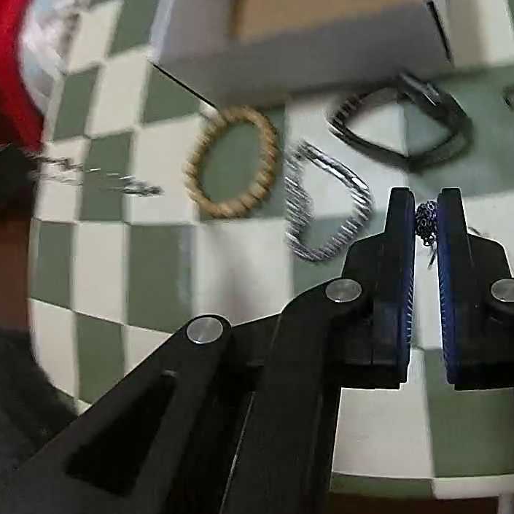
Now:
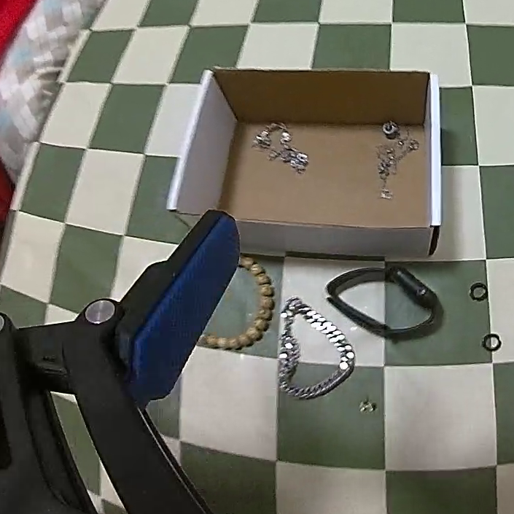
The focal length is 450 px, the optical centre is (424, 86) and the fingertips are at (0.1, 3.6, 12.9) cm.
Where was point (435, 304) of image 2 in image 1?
[455, 112]
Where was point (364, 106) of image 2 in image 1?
out of view
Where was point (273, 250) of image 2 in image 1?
[275, 93]
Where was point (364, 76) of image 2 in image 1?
out of view
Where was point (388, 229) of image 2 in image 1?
[376, 12]
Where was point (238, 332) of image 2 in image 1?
[241, 191]
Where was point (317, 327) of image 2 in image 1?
[328, 172]
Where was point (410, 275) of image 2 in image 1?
[419, 80]
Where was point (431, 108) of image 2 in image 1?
out of view
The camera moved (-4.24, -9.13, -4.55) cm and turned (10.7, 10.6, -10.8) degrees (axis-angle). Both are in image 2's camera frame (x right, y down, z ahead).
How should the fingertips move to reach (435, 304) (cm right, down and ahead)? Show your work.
Same point in image 1: (455, 112)
Lens distortion: too large to triangulate
Depth by eye ≈ 29.2 cm
Right of the camera ≈ 0.8 cm
Down from the camera ≈ 15.4 cm
Offset = (right, down, depth) - fingertips = (0.8, 15.4, 29.2) - (0.1, 3.6, 12.9) = (0.7, 11.8, 16.3) cm
Between the fingers? no
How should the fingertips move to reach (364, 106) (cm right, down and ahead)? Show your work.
Same point in image 1: out of view, so can't triangulate
Depth by eye ≈ 36.5 cm
Right of the camera = (x - centre x) * depth / focal length = (364 - 424) * 36.5 / 450 = -4.9 cm
Down from the camera = (y - centre y) * depth / focal length = (106 - 86) * 36.5 / 450 = 1.6 cm
Offset = (right, down, depth) - fingertips = (-4.9, 1.6, 36.5) - (0.1, 3.6, 12.9) = (-5.0, -2.0, 23.6) cm
Between the fingers? no
